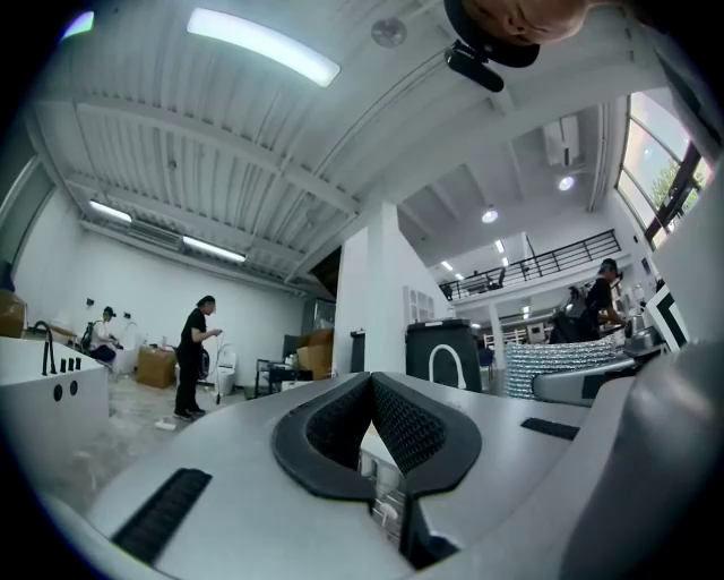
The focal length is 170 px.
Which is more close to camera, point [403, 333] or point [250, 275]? point [403, 333]
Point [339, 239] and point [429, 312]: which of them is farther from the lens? point [429, 312]
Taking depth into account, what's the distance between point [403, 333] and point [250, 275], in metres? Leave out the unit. 3.65
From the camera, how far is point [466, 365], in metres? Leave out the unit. 1.05
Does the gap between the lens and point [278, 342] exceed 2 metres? yes
